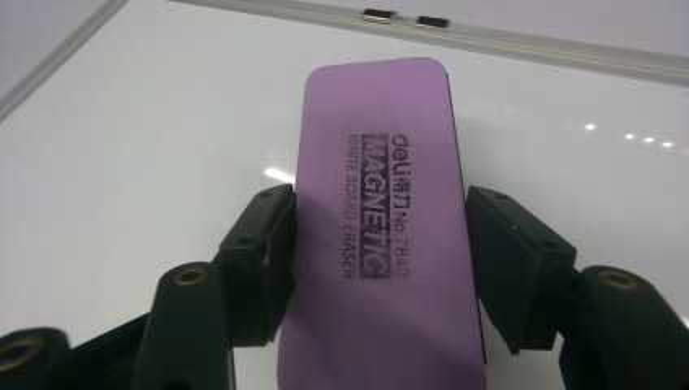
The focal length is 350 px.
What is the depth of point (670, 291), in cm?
12.3
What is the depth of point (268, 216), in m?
0.078
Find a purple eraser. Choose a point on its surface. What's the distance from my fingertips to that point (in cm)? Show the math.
Where the fingertips would meet: at (371, 215), depth ≈ 11.2 cm
Purple eraser: at (381, 333), depth ≈ 7.6 cm
Ahead = object depth − fingertip depth = 7.6 − 11.2 = -3.6 cm
Right of the fingertips ≈ -0.1 cm
Down from the fingertips ≈ 2.4 cm
Total distance = √(ahead² + right² + down²) = √((-3.6)² + (-0.1)² + 2.4²) = 4.3 cm
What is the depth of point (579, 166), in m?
0.149
